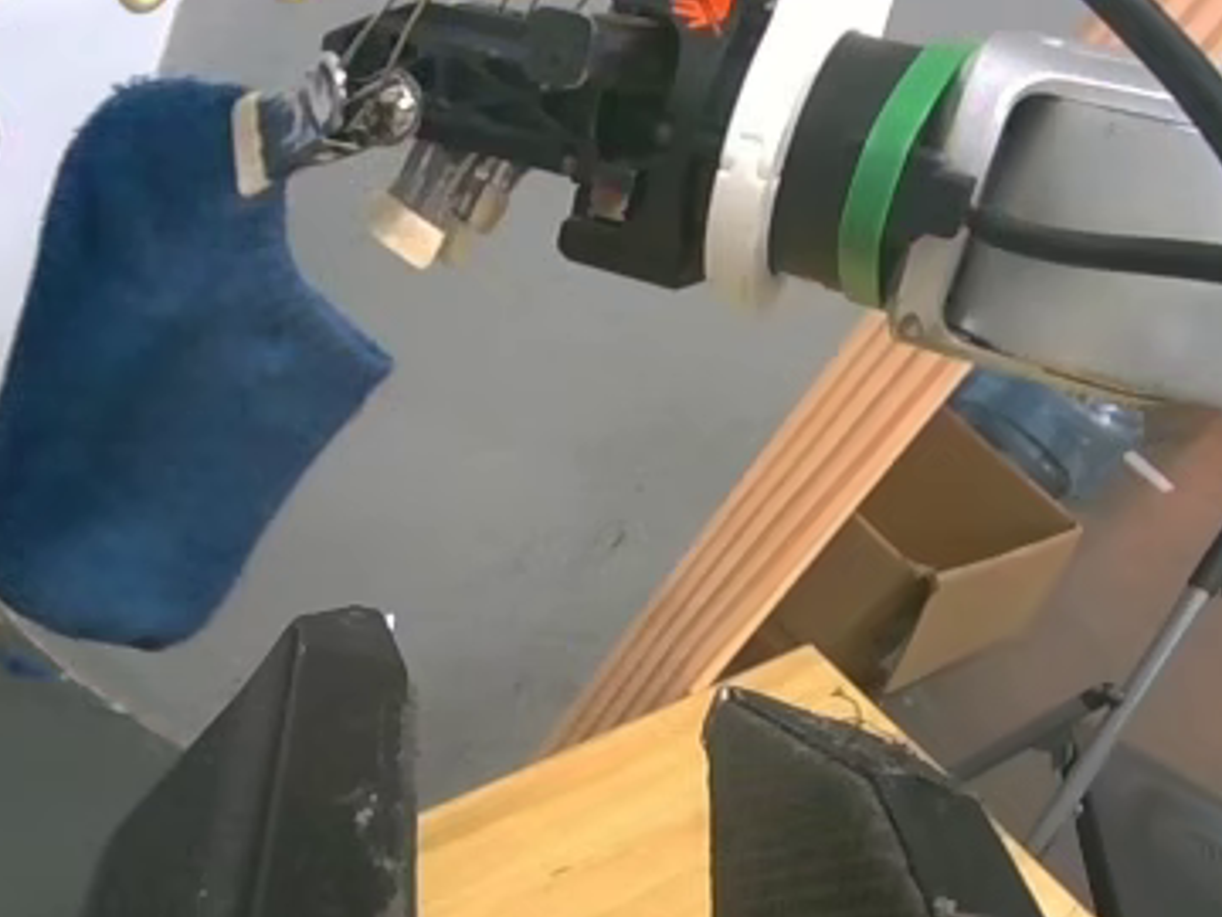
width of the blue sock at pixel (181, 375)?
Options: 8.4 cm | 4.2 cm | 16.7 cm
8.4 cm
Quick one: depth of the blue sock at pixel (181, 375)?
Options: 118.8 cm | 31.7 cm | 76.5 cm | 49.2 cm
31.7 cm
